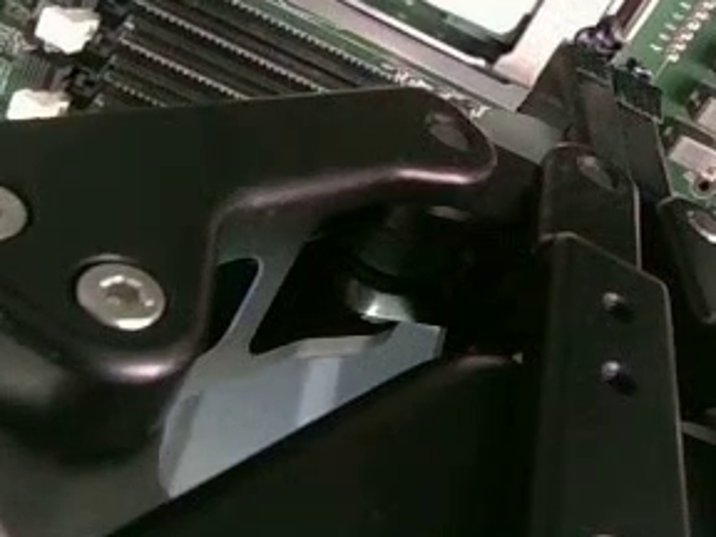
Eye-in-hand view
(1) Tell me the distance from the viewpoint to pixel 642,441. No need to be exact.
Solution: 8 cm
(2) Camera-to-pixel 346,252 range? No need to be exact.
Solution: 11 cm
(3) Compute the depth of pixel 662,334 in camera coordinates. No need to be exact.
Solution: 9 cm
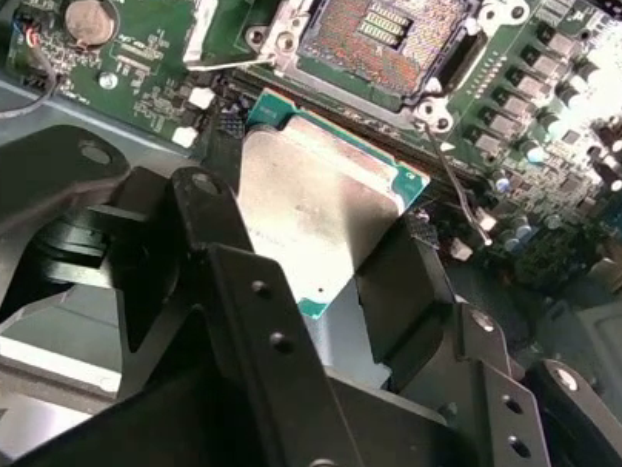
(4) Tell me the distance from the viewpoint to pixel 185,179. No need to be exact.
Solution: 11 cm
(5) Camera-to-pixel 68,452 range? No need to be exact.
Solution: 6 cm
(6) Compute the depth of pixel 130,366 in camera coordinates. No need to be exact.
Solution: 11 cm
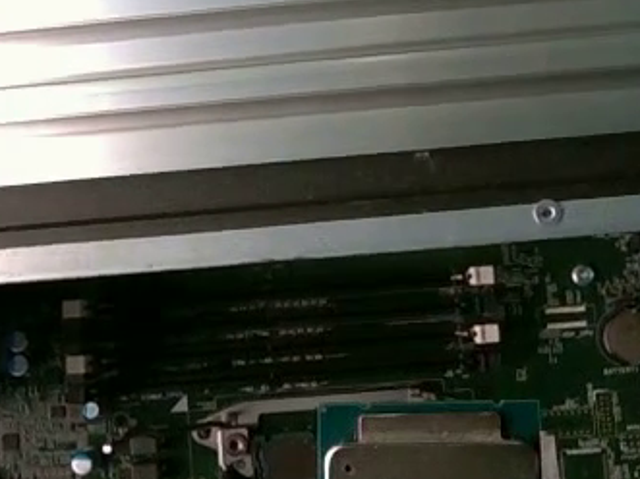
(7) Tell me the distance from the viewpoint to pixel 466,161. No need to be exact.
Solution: 14 cm
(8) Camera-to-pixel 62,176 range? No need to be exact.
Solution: 31 cm
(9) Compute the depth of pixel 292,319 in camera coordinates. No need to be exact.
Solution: 29 cm
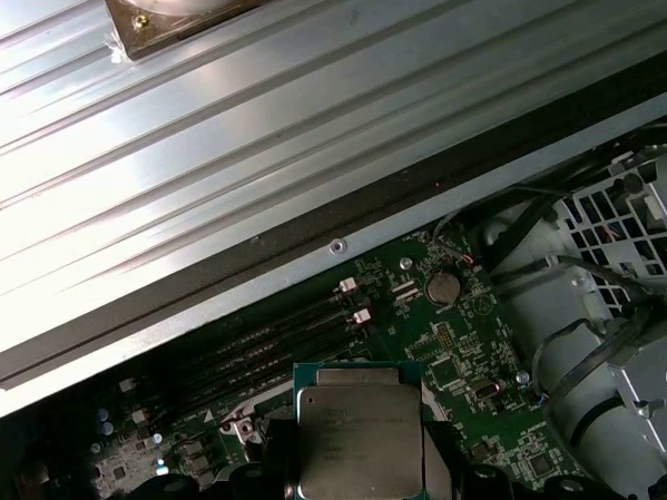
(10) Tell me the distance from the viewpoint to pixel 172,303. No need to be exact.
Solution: 14 cm
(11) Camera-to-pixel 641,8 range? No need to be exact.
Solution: 30 cm
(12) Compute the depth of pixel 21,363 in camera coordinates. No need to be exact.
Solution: 14 cm
